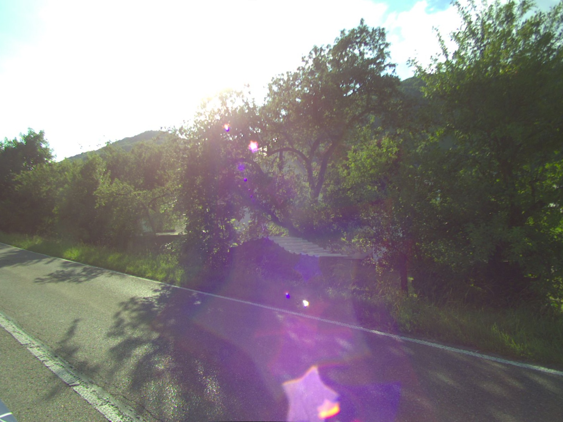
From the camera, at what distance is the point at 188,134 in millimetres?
10157

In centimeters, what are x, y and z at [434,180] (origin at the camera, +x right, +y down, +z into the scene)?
(277, -53, 664)

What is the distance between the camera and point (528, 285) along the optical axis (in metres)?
6.63

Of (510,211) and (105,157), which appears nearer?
(510,211)

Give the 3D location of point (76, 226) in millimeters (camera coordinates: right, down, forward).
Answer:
(-10090, 742, 16539)

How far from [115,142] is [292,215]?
17502 millimetres

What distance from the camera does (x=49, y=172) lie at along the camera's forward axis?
24269mm

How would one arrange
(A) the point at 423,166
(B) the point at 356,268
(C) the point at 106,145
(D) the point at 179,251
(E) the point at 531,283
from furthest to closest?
(C) the point at 106,145 > (B) the point at 356,268 > (D) the point at 179,251 > (A) the point at 423,166 > (E) the point at 531,283

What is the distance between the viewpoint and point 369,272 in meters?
15.4

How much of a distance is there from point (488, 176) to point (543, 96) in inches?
67.3

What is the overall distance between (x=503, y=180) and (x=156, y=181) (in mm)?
19068

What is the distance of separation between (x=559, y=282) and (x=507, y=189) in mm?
1514

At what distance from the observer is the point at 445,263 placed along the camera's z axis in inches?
254

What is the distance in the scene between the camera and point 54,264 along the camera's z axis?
33.1 feet

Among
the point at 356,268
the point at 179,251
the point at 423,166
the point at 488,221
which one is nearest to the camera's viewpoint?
the point at 488,221

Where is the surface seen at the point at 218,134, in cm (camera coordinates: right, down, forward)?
(-174, -205, 953)

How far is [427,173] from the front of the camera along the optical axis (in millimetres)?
6112

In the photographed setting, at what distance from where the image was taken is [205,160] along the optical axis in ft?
30.7

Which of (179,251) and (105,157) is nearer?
(179,251)

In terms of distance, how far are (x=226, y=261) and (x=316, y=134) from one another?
181 inches

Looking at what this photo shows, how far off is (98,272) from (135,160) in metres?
14.3

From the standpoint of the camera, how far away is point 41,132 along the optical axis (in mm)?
30058
